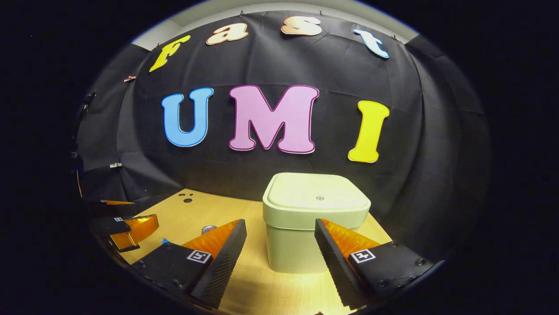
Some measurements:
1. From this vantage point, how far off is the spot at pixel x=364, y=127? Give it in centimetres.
Maybe 49.5 cm.
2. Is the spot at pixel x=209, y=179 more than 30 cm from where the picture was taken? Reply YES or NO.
YES
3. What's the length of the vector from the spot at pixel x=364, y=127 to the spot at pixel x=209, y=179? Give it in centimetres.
About 81.0 cm.
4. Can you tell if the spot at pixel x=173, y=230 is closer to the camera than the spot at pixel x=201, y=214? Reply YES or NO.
YES
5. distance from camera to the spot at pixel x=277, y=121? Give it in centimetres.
The camera is 52.9 cm from the spot at pixel x=277, y=121.
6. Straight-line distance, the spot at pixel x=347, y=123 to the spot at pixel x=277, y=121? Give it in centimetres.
It's about 27.8 cm.
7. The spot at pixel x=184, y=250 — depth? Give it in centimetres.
5.8 cm.
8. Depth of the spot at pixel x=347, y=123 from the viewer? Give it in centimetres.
Looks like 50.3 cm.
